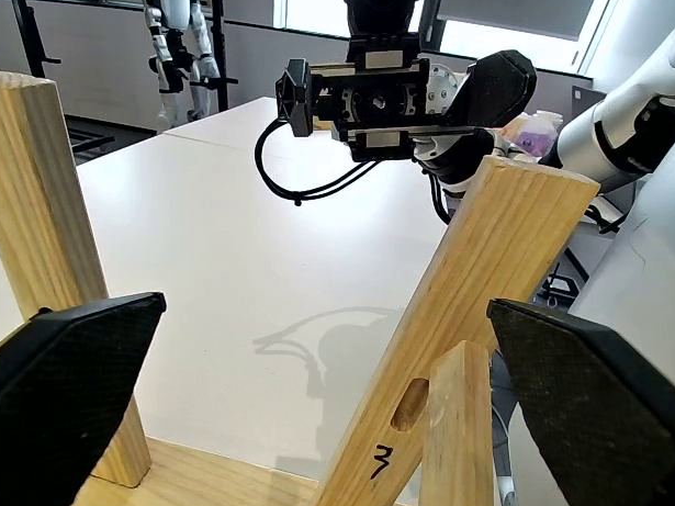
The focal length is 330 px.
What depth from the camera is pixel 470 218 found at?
11.7 centimetres

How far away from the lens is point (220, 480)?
20.2 centimetres

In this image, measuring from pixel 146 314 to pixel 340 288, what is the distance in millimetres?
338

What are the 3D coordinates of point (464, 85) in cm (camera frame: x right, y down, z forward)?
(9.0, -11.8, 24.6)

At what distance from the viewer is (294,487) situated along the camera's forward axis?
0.208 meters

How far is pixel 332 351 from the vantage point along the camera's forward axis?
331mm

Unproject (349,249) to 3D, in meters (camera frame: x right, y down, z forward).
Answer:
(0.018, -0.004, 0.501)

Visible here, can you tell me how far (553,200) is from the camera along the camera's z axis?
0.371ft

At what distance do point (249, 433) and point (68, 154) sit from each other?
217mm

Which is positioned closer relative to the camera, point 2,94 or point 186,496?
point 2,94

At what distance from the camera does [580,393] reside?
0.210ft

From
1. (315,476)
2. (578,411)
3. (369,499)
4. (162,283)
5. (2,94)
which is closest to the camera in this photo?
(578,411)

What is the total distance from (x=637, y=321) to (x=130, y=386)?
21.2 cm

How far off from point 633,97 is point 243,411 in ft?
1.323

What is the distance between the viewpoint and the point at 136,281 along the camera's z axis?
375 millimetres

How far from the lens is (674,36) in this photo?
247 mm

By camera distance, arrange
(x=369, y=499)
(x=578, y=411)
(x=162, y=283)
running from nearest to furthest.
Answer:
(x=578, y=411)
(x=369, y=499)
(x=162, y=283)

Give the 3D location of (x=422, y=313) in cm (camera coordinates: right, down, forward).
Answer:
(3.3, 2.4, 12.9)

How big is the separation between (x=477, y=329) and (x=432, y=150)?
0.217 meters

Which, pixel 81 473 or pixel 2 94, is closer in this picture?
pixel 81 473

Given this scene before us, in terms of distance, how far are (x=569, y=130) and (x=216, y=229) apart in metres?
0.439

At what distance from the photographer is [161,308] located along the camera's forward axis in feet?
0.311
